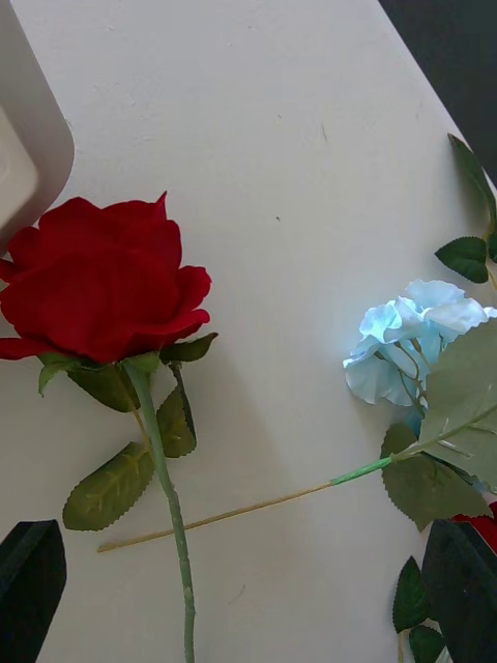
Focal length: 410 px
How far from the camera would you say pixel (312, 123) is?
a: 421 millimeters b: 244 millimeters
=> b: 244 millimeters
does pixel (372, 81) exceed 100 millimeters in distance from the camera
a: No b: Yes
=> b: Yes
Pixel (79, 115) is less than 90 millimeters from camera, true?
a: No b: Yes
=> a: No
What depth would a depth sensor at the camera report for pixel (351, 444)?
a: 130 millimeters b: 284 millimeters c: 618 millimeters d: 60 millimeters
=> b: 284 millimeters
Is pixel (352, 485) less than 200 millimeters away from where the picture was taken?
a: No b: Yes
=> a: No
